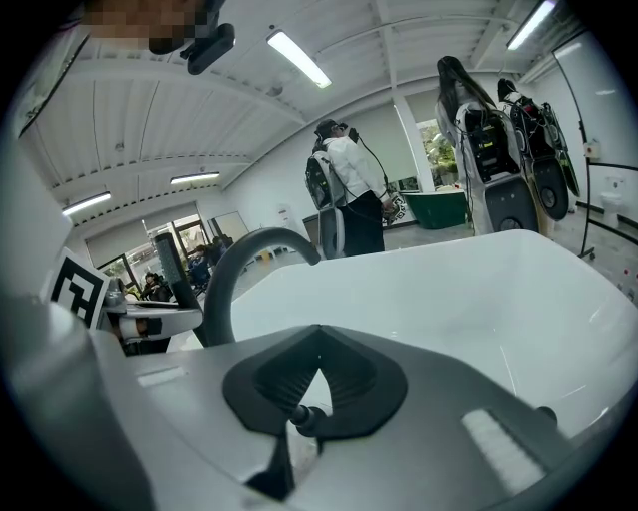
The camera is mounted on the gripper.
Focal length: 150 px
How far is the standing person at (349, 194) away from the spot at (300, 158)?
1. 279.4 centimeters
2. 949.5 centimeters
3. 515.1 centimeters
1.
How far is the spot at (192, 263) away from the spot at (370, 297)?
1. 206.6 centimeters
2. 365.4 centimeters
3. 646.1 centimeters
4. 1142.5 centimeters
2.
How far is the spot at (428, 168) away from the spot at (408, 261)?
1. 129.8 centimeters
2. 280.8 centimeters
2.
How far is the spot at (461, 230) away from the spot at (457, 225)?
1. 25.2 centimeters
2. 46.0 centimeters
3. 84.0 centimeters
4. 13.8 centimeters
1.
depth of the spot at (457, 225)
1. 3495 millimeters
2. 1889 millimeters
2.
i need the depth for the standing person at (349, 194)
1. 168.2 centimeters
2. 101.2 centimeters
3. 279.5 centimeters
2.
